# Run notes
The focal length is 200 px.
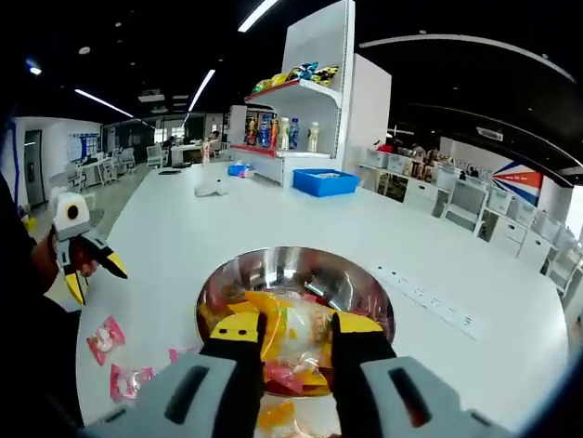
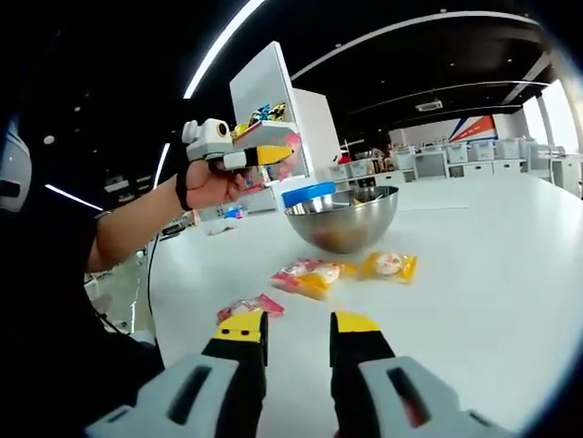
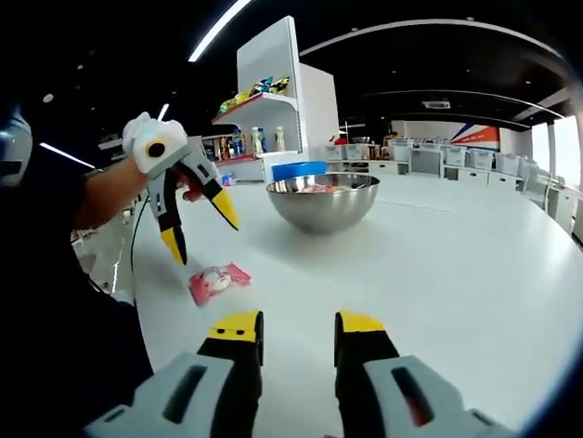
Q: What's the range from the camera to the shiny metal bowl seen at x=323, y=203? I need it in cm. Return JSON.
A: {"answer_cm": 26.0}
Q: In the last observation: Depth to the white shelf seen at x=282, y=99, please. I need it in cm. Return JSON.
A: {"answer_cm": 106.3}
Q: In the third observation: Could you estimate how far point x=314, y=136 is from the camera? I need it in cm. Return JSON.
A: {"answer_cm": 291.8}
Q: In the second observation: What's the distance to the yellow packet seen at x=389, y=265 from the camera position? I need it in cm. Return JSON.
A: {"answer_cm": 21.1}
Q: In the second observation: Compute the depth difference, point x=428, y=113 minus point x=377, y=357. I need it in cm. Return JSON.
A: {"answer_cm": 455.2}
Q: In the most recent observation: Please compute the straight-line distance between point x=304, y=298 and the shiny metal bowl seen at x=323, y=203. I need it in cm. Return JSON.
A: {"answer_cm": 12.6}
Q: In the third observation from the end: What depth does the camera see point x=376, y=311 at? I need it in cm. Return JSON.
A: {"answer_cm": 18.0}
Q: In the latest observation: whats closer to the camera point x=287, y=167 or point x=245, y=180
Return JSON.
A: {"answer": "point x=287, y=167"}
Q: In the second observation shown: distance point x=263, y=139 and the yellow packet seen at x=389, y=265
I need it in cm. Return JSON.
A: {"answer_cm": 128.3}
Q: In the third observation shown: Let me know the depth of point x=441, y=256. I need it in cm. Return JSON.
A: {"answer_cm": 21.5}
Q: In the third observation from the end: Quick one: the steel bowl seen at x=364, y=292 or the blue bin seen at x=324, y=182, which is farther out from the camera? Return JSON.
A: {"answer": "blue bin"}
